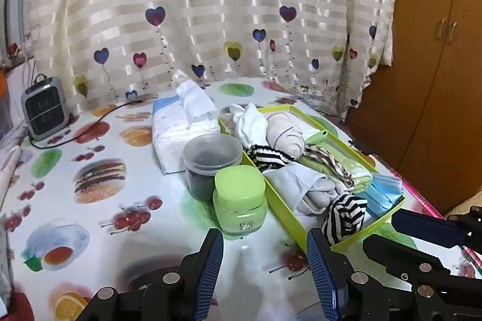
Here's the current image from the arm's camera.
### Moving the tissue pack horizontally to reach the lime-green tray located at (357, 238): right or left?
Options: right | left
right

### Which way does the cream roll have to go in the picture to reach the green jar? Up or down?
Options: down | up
down

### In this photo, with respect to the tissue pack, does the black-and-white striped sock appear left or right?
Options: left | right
right

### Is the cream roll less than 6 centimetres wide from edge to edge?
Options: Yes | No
Yes

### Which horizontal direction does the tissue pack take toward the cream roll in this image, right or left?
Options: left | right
right

